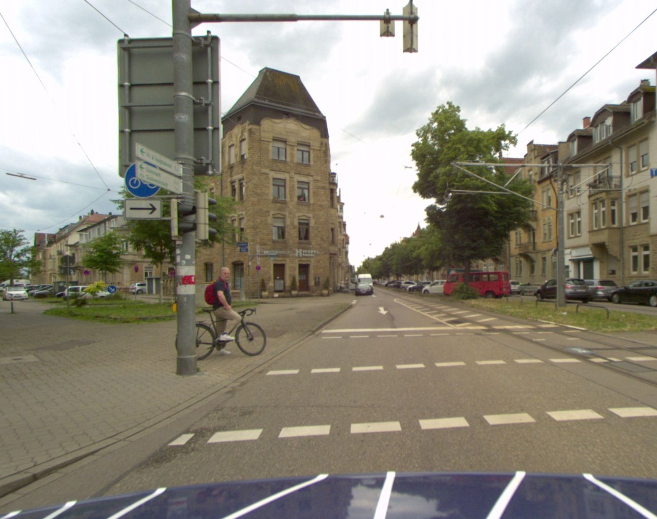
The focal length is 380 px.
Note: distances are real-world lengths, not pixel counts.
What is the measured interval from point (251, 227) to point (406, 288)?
27.5 m

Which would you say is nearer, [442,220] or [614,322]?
[614,322]

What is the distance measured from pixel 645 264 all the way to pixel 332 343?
25.4m

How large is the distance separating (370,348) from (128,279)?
59582 millimetres

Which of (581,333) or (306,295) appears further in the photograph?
(306,295)

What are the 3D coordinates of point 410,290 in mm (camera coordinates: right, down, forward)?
(10673, 3858, 47371)

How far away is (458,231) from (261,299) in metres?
17.6

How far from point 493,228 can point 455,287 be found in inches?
205

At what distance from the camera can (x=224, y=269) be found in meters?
38.1

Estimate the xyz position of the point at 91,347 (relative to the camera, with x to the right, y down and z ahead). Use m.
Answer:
(-5.35, 2.07, 9.83)

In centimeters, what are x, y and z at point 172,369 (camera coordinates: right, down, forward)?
(-281, 205, 761)

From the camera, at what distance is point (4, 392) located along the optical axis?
6.37m

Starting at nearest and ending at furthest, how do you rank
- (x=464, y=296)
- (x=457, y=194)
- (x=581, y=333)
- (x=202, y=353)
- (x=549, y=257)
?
(x=202, y=353), (x=581, y=333), (x=457, y=194), (x=464, y=296), (x=549, y=257)

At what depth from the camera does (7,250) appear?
64.0m

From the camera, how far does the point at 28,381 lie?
6.93m

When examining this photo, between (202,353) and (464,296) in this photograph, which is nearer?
(202,353)

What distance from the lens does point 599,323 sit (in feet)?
37.5

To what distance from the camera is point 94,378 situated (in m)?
7.11

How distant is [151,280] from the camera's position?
5761cm

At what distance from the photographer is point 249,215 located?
115 feet

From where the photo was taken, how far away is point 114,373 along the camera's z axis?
7388mm

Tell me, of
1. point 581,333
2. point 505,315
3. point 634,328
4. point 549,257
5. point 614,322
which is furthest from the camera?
point 549,257

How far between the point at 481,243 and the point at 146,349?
18.8 metres
